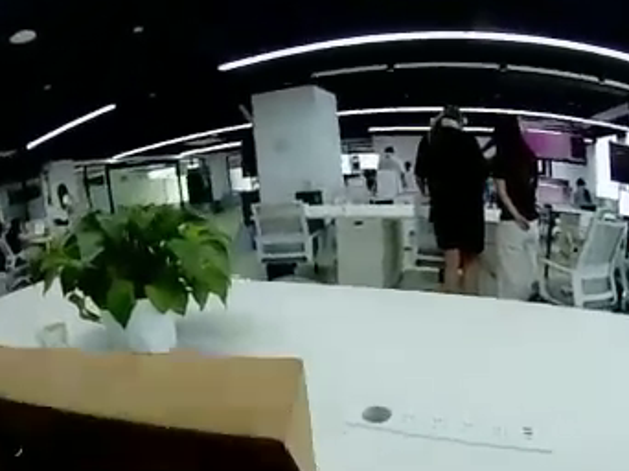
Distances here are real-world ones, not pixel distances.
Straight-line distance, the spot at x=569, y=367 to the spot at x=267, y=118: 215.6 in.
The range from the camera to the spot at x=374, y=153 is 245.7 in.
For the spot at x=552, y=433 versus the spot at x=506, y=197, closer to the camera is the spot at x=552, y=433.
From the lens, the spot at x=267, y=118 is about 219.2 in away.
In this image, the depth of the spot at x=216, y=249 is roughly 27.3 in.
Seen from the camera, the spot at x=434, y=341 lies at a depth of 27.9 in.
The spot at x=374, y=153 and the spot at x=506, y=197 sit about 154.2 in from each other.
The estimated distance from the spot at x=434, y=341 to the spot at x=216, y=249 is 17.7 in.
